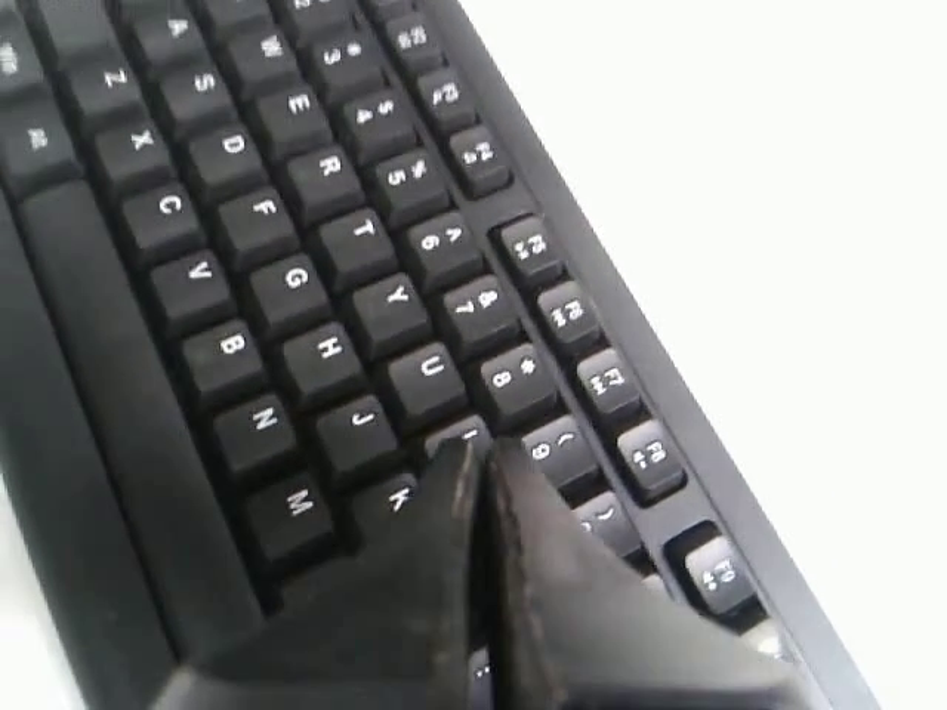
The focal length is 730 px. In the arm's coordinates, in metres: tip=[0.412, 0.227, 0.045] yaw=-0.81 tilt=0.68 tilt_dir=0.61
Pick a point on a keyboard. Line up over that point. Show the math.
Keyboard: at (301, 255)
Where the gripper would land: (455, 536)
Gap right in the image ≈ -0.038 m
Gap up in the image ≈ 0.062 m
Image right, in the arm's axes = (cos(yaw), sin(yaw)) = (cos(-0.81), sin(-0.81)) = (0.689, -0.724)
Image up, in the arm's axes = (-sin(yaw), cos(yaw)) = (0.724, 0.689)
Move = gap right × image right + gap up × image up = -0.038 × (0.689, -0.724) + 0.062 × (0.724, 0.689) = (0.019, 0.070) m
Goal = tip + move = (0.412, 0.227) + (0.019, 0.070) = (0.431, 0.297) m
Distance to move = √(0.019² + 0.070²) = 0.073 m
Lined up before moving (within 0.02 m)? 0.073 ≥ 0.02, so no
